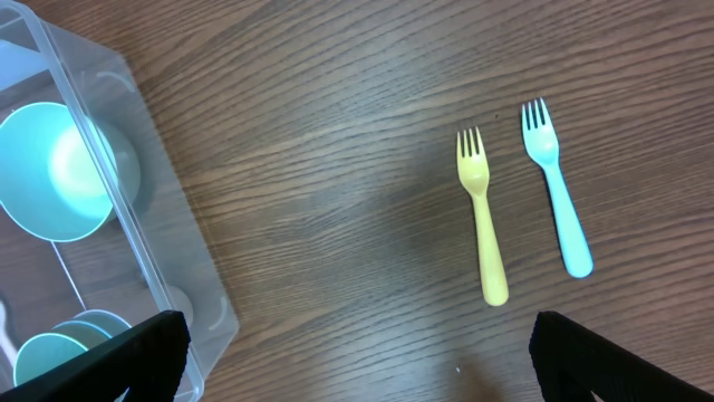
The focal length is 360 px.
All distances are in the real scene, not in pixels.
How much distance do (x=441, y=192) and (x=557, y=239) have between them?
109 mm

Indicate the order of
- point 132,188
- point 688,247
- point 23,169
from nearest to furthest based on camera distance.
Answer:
point 132,188 < point 688,247 < point 23,169

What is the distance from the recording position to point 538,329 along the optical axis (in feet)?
0.30

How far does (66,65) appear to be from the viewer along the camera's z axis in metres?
0.25

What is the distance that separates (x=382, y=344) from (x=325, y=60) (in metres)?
0.27

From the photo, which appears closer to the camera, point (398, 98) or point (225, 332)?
point (398, 98)

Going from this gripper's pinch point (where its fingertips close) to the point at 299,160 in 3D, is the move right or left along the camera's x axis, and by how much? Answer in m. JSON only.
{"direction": "left", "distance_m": 0.050}

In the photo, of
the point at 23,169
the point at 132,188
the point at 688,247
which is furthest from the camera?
the point at 23,169

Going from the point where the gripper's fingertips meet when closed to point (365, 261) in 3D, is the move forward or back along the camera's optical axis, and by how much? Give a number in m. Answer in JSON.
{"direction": "forward", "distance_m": 0.246}

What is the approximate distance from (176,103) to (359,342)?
0.29m

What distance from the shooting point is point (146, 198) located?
0.29 metres

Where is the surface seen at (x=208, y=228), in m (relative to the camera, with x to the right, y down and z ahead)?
(-0.143, 0.028, 0.355)

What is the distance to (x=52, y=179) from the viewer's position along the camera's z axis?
0.34 metres

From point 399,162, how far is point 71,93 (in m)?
0.25

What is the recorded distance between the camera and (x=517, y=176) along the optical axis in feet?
1.03

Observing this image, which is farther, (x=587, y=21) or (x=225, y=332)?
(x=225, y=332)

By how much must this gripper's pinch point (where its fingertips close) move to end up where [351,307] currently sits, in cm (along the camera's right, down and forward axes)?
(-0.2, 6.9, 25.5)

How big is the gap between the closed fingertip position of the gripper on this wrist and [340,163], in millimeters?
245

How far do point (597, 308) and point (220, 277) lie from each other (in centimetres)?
35.4

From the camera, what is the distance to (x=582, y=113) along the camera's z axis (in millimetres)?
299

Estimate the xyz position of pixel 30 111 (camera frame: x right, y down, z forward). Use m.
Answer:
(-0.275, -0.075, 0.305)

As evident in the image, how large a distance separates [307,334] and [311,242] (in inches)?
3.72

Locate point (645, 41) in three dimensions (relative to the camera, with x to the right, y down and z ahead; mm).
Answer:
(232, -125, 285)

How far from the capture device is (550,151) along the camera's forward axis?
0.30 meters

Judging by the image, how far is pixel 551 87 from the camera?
0.30m

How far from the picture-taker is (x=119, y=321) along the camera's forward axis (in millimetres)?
279

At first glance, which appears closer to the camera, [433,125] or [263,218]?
[433,125]
